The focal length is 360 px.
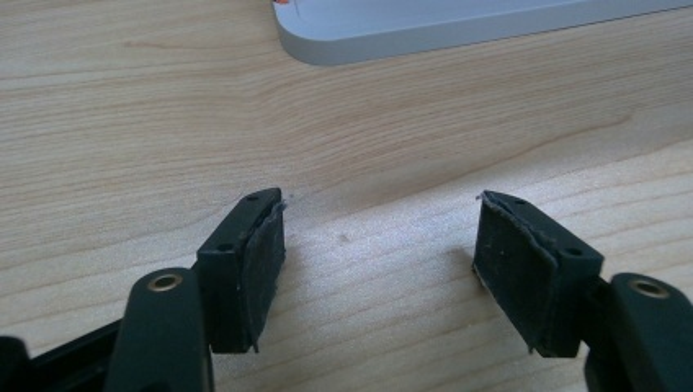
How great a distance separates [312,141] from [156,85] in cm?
7.2

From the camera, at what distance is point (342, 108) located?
13.9 cm

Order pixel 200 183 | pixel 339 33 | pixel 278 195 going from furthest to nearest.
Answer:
1. pixel 339 33
2. pixel 200 183
3. pixel 278 195

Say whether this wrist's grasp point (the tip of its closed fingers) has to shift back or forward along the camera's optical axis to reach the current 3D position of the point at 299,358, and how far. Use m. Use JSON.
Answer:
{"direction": "back", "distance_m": 0.019}

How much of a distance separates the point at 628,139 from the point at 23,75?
24.3 cm

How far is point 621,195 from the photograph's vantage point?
0.393 feet

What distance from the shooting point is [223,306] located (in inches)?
2.68

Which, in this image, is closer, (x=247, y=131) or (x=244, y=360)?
(x=244, y=360)

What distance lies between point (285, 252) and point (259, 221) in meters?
0.033

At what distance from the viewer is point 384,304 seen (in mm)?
102

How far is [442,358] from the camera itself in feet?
0.310

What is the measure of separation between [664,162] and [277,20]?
159 millimetres

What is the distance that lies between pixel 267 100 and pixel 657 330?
0.132 m

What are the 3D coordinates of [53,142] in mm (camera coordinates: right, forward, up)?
(-109, 131, 20)

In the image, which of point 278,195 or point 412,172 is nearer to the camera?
point 278,195

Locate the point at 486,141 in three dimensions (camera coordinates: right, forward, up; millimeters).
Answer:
(52, 131, 20)

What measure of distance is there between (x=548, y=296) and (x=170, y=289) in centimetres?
6.9

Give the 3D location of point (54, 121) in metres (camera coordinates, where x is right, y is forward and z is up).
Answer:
(-0.113, 0.136, 0.029)

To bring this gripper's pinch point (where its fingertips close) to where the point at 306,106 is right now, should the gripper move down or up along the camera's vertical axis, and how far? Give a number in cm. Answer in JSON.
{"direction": "up", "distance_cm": 4.3}

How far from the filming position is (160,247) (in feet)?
0.363

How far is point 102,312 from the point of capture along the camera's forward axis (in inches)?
3.97

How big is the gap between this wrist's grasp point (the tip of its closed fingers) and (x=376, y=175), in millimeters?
18

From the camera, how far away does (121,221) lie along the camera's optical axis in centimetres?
11.5

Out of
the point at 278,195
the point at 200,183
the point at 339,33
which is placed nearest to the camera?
the point at 278,195

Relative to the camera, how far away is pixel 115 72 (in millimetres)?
149

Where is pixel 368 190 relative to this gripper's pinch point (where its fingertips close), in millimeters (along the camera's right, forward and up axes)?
(-2, 7, 10)
